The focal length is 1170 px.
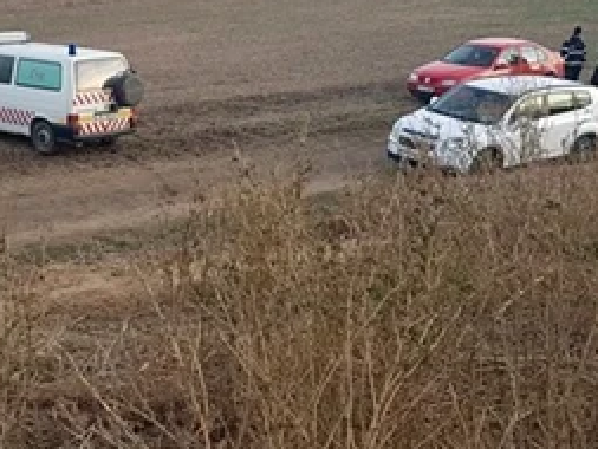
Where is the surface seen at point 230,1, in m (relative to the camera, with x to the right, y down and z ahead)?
(-2.70, -8.76, 45.88)

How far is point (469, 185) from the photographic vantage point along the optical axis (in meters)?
9.27

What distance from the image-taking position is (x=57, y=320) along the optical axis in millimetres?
9267

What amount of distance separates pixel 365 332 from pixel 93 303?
5855 mm

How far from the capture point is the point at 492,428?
6.76 m

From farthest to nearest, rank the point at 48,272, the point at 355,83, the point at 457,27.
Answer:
1. the point at 457,27
2. the point at 355,83
3. the point at 48,272

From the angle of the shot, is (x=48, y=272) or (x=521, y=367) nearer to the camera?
(x=521, y=367)

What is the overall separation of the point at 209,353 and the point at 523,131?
6472 millimetres

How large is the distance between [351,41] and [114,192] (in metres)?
19.1

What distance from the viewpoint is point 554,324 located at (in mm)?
7480

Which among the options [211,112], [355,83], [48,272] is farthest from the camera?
[355,83]

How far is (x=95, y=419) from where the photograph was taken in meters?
7.01

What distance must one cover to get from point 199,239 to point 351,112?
15.8 m

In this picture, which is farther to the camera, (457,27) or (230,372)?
(457,27)

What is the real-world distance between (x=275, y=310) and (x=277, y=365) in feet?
1.72

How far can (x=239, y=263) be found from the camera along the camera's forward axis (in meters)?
6.50

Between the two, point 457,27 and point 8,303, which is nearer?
point 8,303

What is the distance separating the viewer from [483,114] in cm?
1801

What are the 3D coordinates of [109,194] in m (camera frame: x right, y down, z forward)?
(-2.55, -0.40, 15.67)

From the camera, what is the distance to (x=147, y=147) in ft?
61.4

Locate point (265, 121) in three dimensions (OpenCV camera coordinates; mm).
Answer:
(-612, -1864, 21320)

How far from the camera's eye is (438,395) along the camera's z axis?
6066 millimetres

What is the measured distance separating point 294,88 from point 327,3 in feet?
73.0
